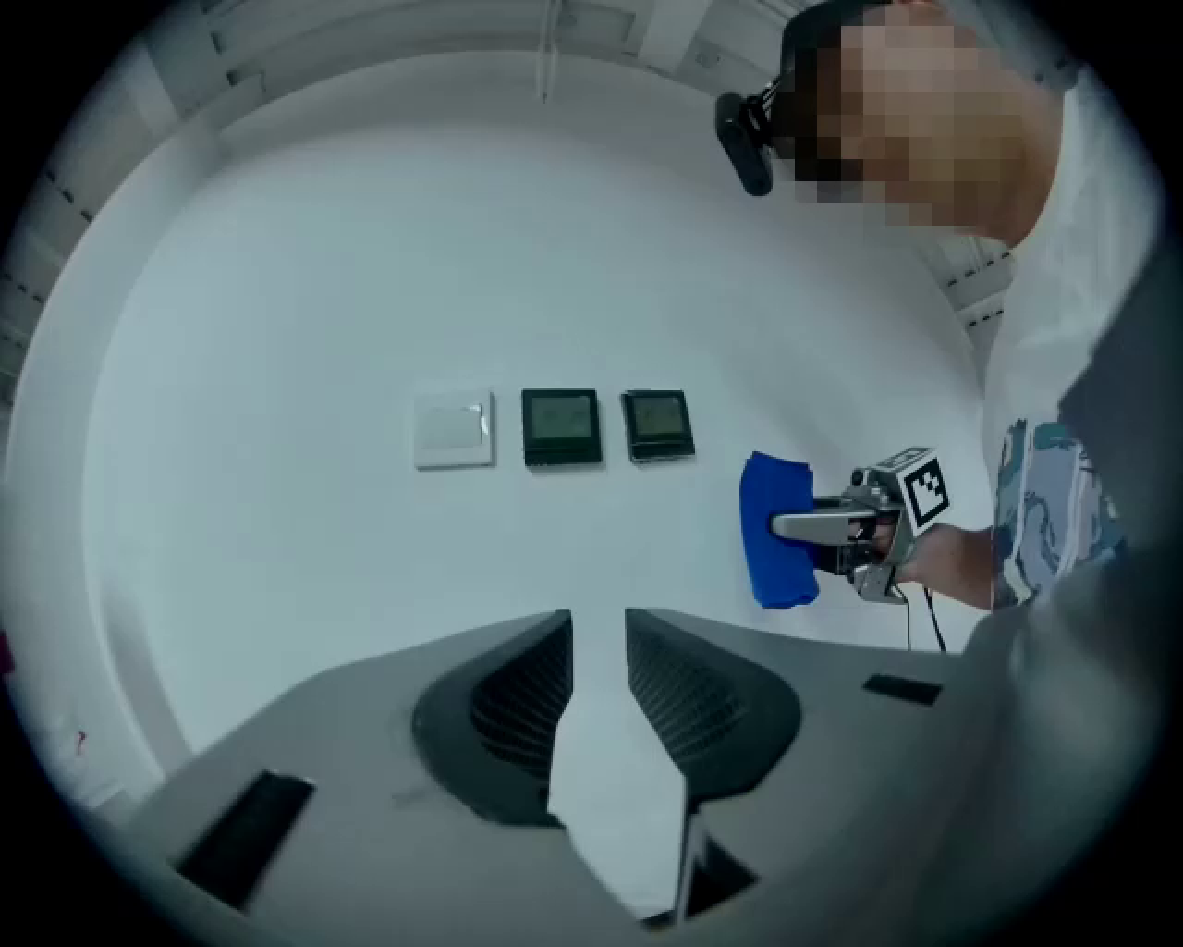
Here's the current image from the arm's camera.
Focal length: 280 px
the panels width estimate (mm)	88
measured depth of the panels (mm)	315
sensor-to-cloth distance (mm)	235
